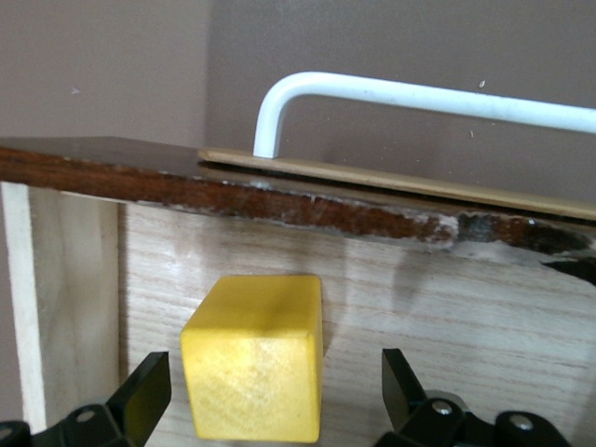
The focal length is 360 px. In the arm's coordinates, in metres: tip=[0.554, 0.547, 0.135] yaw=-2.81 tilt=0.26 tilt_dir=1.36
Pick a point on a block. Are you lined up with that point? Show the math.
Block: pixel (254, 370)
Going straight down, the gripper lands at: (276, 356)
Gap right in the image: about -0.003 m
Gap up in the image: about 0.015 m (as if seen from straight overhead; perspective puts the point's pixel below the landing spot)
Image right, in the arm's axes = (cos(yaw), sin(yaw)) = (cos(-2.81), sin(-2.81)) = (-0.946, -0.326)
Image up, in the arm's axes = (-sin(yaw), cos(yaw)) = (0.326, -0.946)
Move = gap right * image right + gap up * image up = -0.003 * (-0.946, -0.326) + 0.015 * (0.326, -0.946) = (0.008, -0.013) m
New position = tip + move = (0.554, 0.547) + (0.008, -0.013) = (0.562, 0.534) m
Length of the move = sqrt(0.008^2 + (-0.013)^2) = 0.015 m
Lined up (within 0.02 m)? 0.015 < 0.02, so yes
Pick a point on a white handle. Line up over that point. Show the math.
White handle: pixel (410, 98)
Going straight down, the gripper lands at: (276, 356)
Gap right in the image: about 0.047 m
Gap up in the image: about 0.111 m
Image right, in the arm's axes = (cos(yaw), sin(yaw)) = (cos(-2.81), sin(-2.81)) = (-0.946, -0.326)
Image up, in the arm's axes = (-sin(yaw), cos(yaw)) = (0.326, -0.946)
Move = gap right * image right + gap up * image up = 0.047 * (-0.946, -0.326) + 0.111 * (0.326, -0.946) = (-0.008, -0.120) m
New position = tip + move = (0.554, 0.547) + (-0.008, -0.120) = (0.546, 0.427) m
Length of the move = sqrt((-0.008)^2 + (-0.120)^2) = 0.120 m
Lined up before moving (within 0.02 m)? 0.120 >= 0.02, so no
